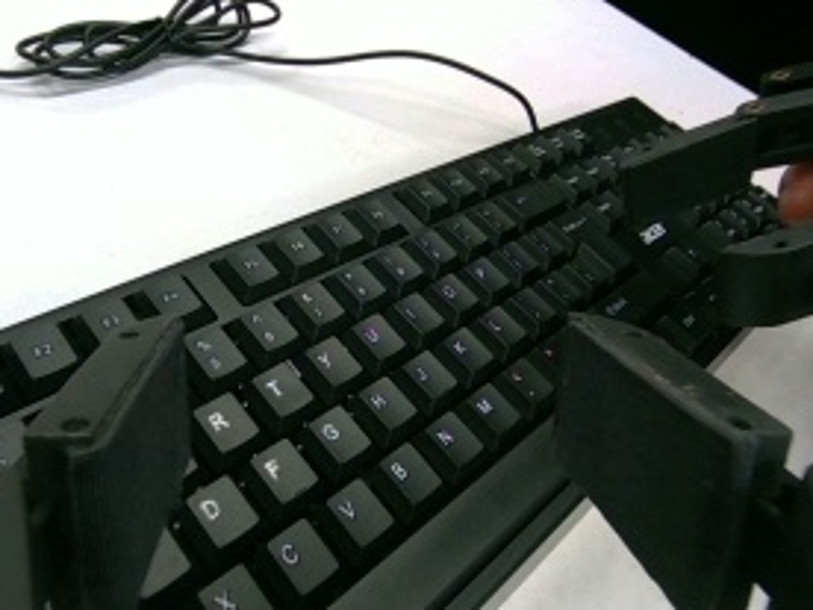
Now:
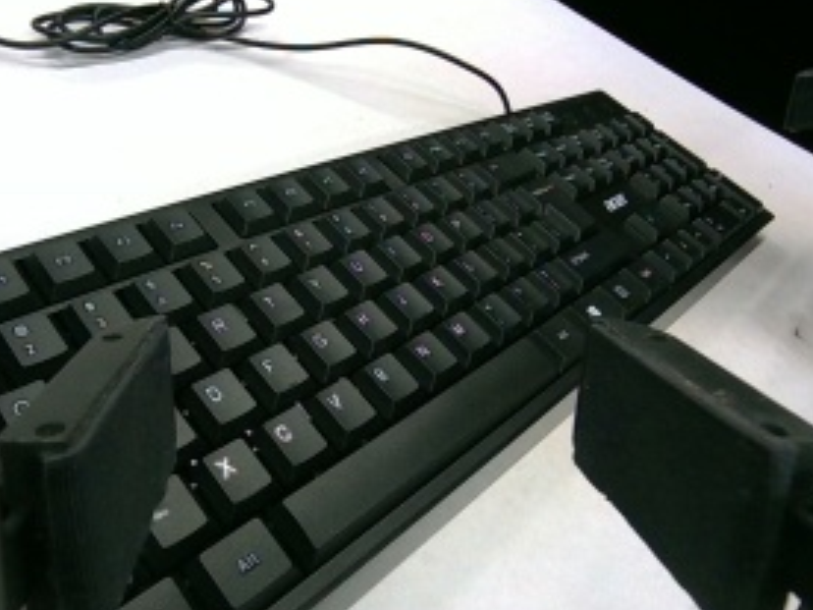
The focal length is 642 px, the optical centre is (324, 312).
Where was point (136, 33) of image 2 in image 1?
[132, 54]
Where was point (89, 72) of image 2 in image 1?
[80, 99]
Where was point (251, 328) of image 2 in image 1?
[254, 422]
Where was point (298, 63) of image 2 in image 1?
[307, 77]
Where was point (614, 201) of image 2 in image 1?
[651, 232]
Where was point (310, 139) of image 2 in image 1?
[320, 168]
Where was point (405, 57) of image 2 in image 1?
[421, 67]
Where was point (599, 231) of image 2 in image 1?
[636, 271]
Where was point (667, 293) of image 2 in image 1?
[711, 341]
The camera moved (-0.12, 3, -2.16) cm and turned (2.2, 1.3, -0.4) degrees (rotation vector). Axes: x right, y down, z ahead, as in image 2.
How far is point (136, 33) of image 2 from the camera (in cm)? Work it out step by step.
In image 1: (132, 54)
Lens distortion: small
Corrected for the turn = (132, 54) rotated by (-2.2, -1.3, 0.4) degrees = (121, 79)
Parallax in y = 79 − 33 = 46 px
Pixels from centre = 79 − 312 = -233 px
Depth = (focal length × move down − pixels from centre × move ahead) ÷ parallax = (642 × 3 − (-233) × (-2.16)) ÷ 46 = (1926 − 503.28) ÷ 46 = 1422.72 ÷ 46 = 30.9 cm
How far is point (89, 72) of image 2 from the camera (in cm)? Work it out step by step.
In image 1: (80, 99)
Lens distortion: small
Corrected for the turn = (80, 99) rotated by (-2.2, -1.3, 0.4) degrees = (68, 123)
Parallax in y = 123 − 72 = 51 px
Pixels from centre = 123 − 312 = -189 px
Depth = (focal length × move down − pixels from centre × move ahead) ÷ parallax = (642 × 3 − (-189) × (-2.16)) ÷ 51 = (1926 − 408.24) ÷ 51 = 1517.76 ÷ 51 = 29.8 cm
